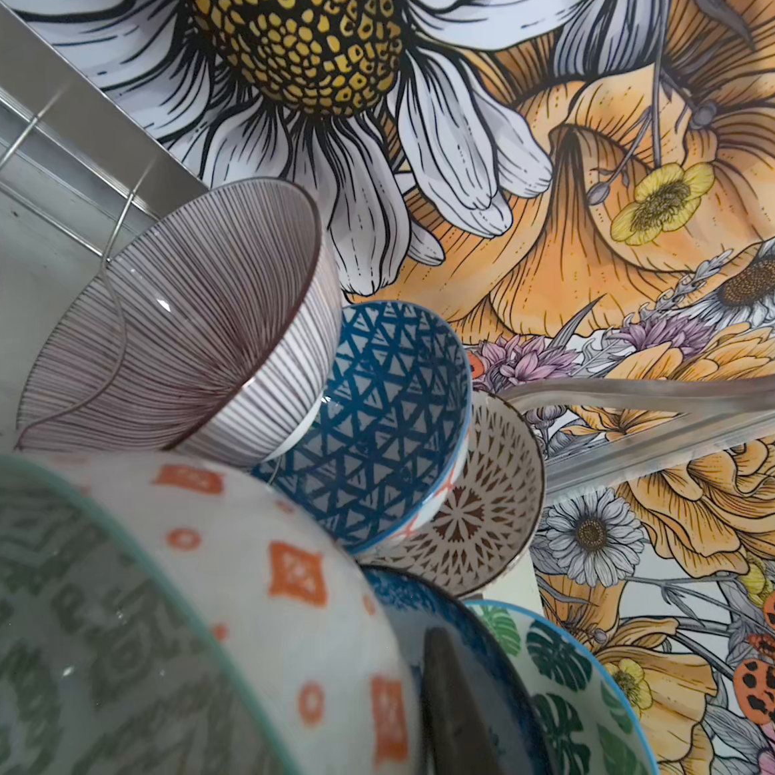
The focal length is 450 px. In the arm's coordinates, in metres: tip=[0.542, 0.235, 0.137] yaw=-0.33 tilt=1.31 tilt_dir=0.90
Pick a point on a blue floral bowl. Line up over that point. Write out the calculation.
Blue floral bowl: pixel (398, 597)
Going straight down, the gripper lands at: (108, 710)
Offset right in the picture: about 0.042 m
Offset up in the picture: about 0.026 m
Picture right, in the arm's axes = (cos(yaw), sin(yaw)) = (cos(-0.33), sin(-0.33)) = (0.946, -0.324)
Picture up, in the arm's axes = (-sin(yaw), cos(yaw)) = (0.324, 0.946)
Move = offset right * picture right + offset up * picture up = 0.042 * (0.946, -0.324) + 0.026 * (0.324, 0.946) = (0.048, 0.011) m
New position = tip + move = (0.542, 0.235) + (0.048, 0.011) = (0.590, 0.246) m
Length of the move = sqrt(0.048^2 + 0.011^2) = 0.049 m
Already lined up (within 0.02 m)? 0.049 >= 0.02, so no
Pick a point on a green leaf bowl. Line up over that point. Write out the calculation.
Green leaf bowl: pixel (552, 660)
Going straight down, the gripper lands at: (108, 710)
Offset right in the picture: about 0.130 m
Offset up in the picture: about 0.019 m
Picture right, in the arm's axes = (cos(yaw), sin(yaw)) = (cos(-0.33), sin(-0.33)) = (0.946, -0.324)
Picture up, in the arm's axes = (-sin(yaw), cos(yaw)) = (0.324, 0.946)
Move = offset right * picture right + offset up * picture up = 0.130 * (0.946, -0.324) + 0.019 * (0.324, 0.946) = (0.129, -0.024) m
New position = tip + move = (0.542, 0.235) + (0.129, -0.024) = (0.671, 0.211) m
Length of the move = sqrt(0.129^2 + (-0.024)^2) = 0.131 m
Already lined up (within 0.02 m)? 0.131 >= 0.02, so no
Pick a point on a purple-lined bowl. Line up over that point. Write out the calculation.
Purple-lined bowl: pixel (200, 334)
Going straight down, the gripper lands at: (108, 710)
Offset right in the picture: about -0.031 m, ignoring height (the point only appears right of the landing spot because of the viewpoint)
Offset up in the picture: about 0.117 m
Picture right, in the arm's axes = (cos(yaw), sin(yaw)) = (cos(-0.33), sin(-0.33)) = (0.946, -0.324)
Picture up, in the arm's axes = (-sin(yaw), cos(yaw)) = (0.324, 0.946)
Move = offset right * picture right + offset up * picture up = -0.031 * (0.946, -0.324) + 0.117 * (0.324, 0.946) = (0.009, 0.121) m
New position = tip + move = (0.542, 0.235) + (0.009, 0.121) = (0.551, 0.356) m
Length of the move = sqrt(0.009^2 + 0.121^2) = 0.121 m
Already lined up (within 0.02 m)? 0.121 >= 0.02, so no
